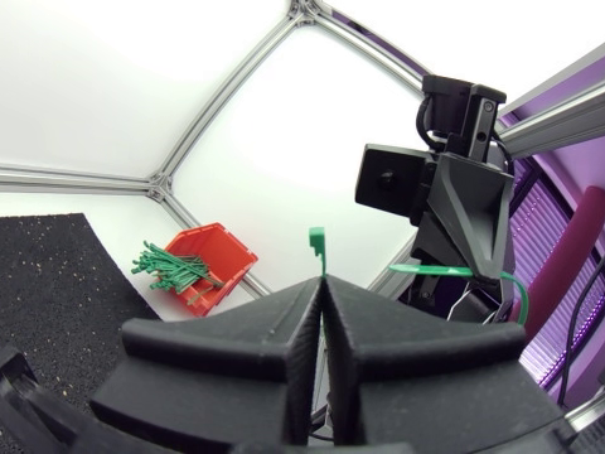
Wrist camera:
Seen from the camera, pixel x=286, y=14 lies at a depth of 28 inches.
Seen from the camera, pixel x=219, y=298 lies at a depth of 22 inches.
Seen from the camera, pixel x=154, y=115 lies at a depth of 25 inches.
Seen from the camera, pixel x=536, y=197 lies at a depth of 81 inches.
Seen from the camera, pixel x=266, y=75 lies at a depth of 31 inches.
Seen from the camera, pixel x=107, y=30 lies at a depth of 13 inches.
